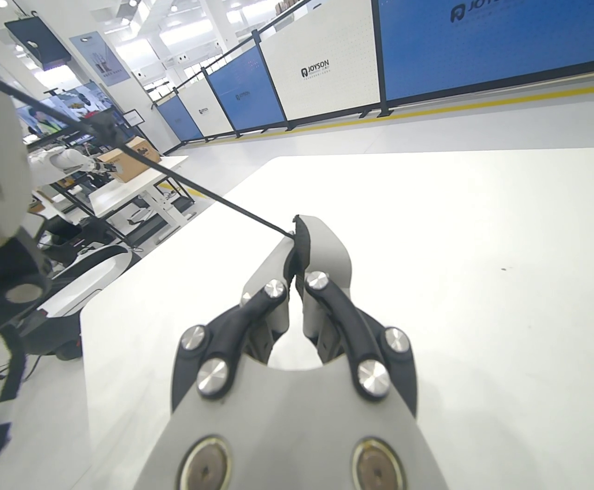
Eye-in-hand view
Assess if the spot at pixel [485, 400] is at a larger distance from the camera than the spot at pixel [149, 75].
No.
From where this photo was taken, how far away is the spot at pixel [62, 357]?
It's roughly 1.25 m from the lens.
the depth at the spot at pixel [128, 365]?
Approximately 0.27 m.
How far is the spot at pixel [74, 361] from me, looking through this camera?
About 1.29 m.
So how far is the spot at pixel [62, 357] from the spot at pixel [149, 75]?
It comes to 5.33 m.
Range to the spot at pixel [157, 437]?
0.19 m, roughly.
